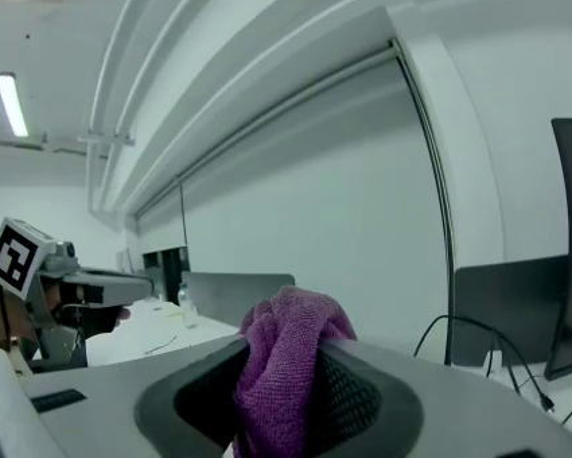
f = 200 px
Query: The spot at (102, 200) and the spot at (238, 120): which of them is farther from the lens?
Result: the spot at (102, 200)
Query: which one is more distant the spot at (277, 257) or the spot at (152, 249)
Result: the spot at (152, 249)
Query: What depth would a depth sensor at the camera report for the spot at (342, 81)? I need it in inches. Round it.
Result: 29 in
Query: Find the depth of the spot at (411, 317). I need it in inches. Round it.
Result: 25 in
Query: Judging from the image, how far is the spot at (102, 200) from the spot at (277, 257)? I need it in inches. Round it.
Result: 112 in
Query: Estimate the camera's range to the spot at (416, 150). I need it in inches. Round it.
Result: 24 in
